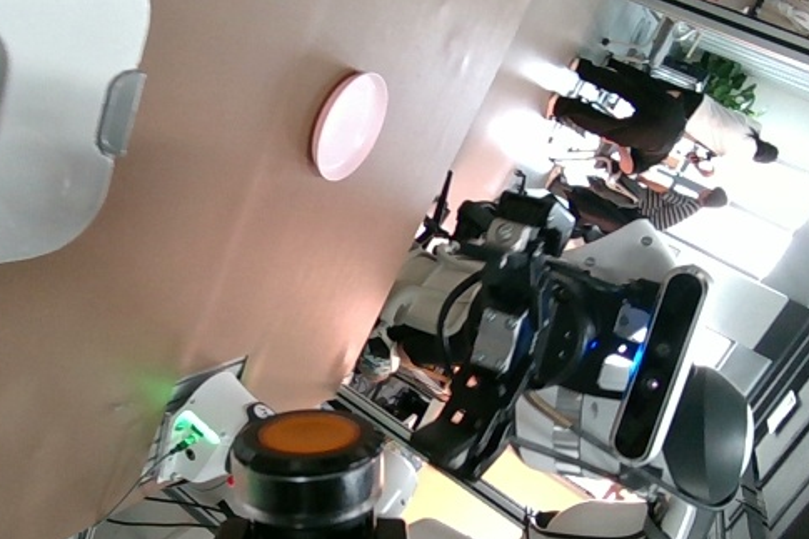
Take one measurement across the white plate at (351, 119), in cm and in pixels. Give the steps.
Real size ≈ 18.3 cm
Edges: (323, 175), (374, 74)
Apparent size = √((374 - 323)² + (175 - 74)²) = 113 px
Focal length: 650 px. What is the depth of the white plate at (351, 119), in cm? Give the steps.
Depth = focal length × real size / apparent size = 650 × 18.3 / 113 = 105.3 cm
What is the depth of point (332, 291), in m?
1.408
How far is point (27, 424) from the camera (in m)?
0.802
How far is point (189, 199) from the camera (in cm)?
84.1
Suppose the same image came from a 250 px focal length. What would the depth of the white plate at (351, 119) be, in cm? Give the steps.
Depth = focal length × real size / apparent size = 250 × 18.3 / 113 = 40.5 cm
